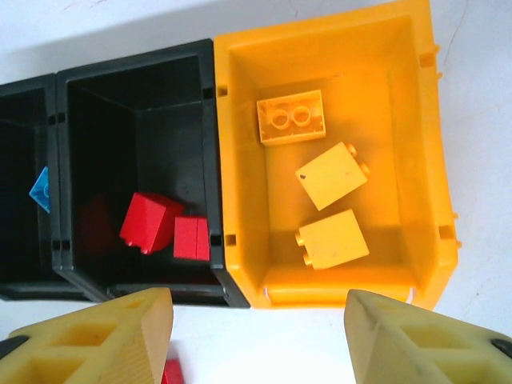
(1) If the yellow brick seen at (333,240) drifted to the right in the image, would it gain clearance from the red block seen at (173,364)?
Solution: Yes.
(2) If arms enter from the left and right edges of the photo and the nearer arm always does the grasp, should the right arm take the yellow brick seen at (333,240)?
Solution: Yes.
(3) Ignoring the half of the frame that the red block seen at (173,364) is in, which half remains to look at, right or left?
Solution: Right.
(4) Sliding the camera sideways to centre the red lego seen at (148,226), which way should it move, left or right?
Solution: Left.
